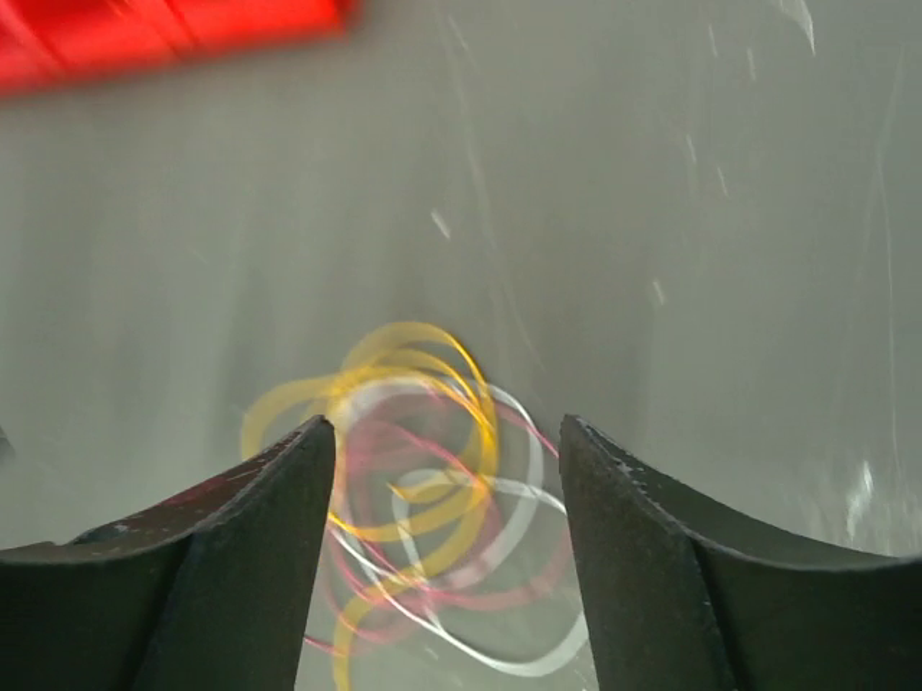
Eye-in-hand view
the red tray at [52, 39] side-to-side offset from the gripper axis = 28.3 centimetres left
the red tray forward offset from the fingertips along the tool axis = 34.1 centimetres
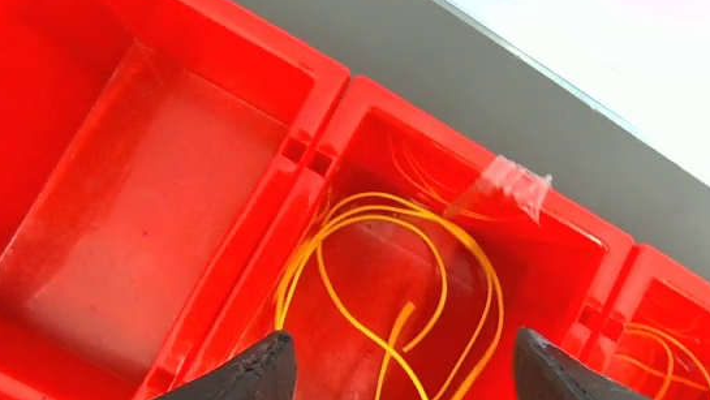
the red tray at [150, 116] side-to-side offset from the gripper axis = 12.1 centimetres left
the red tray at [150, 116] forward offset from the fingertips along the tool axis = 13.1 centimetres
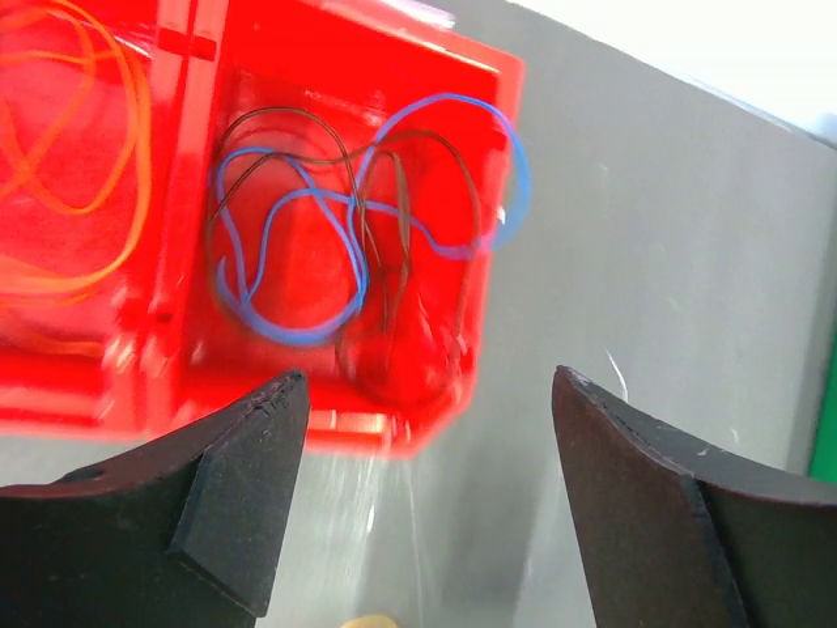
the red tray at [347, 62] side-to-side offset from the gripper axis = 3.6 centimetres left
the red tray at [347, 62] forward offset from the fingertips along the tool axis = 14.2 centimetres
